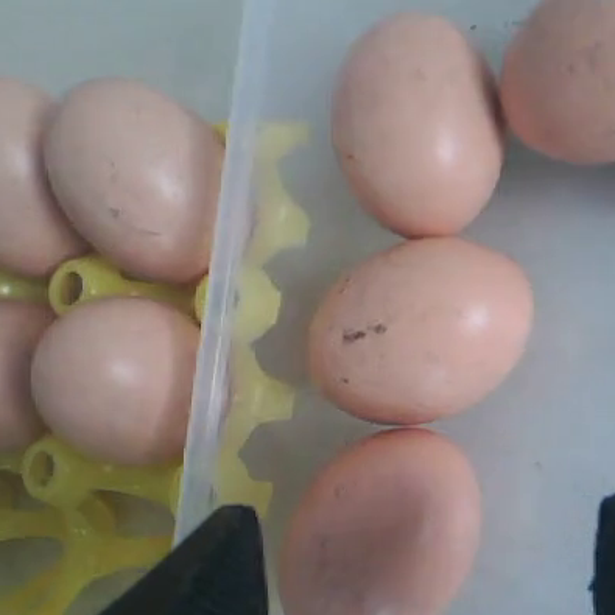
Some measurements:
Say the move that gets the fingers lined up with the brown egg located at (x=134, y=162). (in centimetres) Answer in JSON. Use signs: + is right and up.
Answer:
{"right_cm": -6.6, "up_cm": 5.0}
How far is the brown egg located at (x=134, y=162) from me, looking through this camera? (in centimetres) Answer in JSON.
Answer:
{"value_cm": 17.9}
